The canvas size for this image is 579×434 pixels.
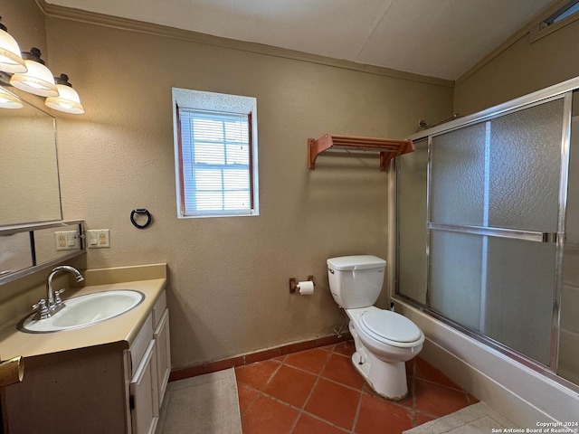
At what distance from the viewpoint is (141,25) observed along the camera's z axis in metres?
1.44

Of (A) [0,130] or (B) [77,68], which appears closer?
(A) [0,130]

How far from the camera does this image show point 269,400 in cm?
145

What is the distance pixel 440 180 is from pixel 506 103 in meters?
0.63

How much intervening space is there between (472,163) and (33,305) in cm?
279

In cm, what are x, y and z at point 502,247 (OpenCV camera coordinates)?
(147, 21, 156)

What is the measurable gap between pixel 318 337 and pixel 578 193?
1945 millimetres

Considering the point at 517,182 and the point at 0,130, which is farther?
the point at 517,182

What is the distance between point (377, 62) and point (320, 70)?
53cm

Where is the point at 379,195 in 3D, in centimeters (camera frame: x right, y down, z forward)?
(82, -19, 207)

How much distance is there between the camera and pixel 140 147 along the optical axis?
4.85 feet

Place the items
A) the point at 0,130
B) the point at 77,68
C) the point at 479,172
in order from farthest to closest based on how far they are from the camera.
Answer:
the point at 479,172 > the point at 77,68 > the point at 0,130

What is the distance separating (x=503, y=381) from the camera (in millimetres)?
1351

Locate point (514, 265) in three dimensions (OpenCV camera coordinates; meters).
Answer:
(1.50, 0.32, 1.51)

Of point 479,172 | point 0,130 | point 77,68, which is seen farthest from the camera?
point 479,172

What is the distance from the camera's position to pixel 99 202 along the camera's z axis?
142cm

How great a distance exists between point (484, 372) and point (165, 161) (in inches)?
98.3

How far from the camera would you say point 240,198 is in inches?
74.0

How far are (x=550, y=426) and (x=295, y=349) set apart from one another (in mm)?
1484

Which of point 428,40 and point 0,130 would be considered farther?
point 428,40

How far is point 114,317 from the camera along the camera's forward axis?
0.99 m

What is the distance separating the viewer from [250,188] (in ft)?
6.19

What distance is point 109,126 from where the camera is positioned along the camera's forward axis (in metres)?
1.42
